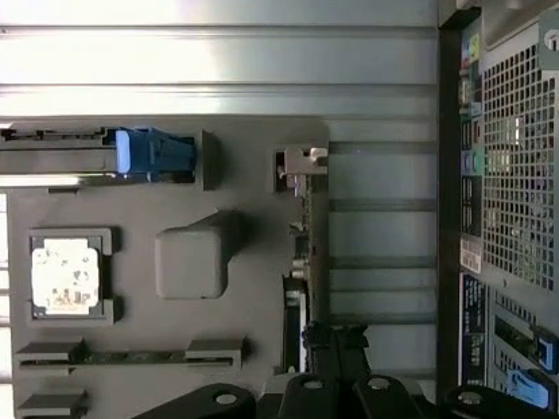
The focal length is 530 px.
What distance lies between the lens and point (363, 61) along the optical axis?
0.355 metres

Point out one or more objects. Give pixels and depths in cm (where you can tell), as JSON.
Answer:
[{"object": "tray", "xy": [146, 181]}, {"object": "GPU", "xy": [306, 248], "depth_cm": 28.8}]

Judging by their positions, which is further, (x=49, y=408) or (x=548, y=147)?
(x=49, y=408)

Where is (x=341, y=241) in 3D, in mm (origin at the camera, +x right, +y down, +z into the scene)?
(43, 22, 366)

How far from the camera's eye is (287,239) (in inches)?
14.22

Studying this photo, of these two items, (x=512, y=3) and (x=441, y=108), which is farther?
(x=441, y=108)

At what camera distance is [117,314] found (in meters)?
0.365

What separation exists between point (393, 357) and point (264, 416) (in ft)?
0.931

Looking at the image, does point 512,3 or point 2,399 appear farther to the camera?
point 2,399

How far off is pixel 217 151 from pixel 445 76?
0.159 metres

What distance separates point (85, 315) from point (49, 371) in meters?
0.039

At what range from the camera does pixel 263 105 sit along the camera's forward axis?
0.360 meters

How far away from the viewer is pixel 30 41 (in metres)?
0.364

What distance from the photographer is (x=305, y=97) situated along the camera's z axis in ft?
1.176

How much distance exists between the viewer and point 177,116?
36.2cm

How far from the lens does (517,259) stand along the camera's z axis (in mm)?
258

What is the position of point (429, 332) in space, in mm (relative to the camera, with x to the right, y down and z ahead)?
(104, 85, 368)

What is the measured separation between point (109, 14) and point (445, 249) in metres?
0.277
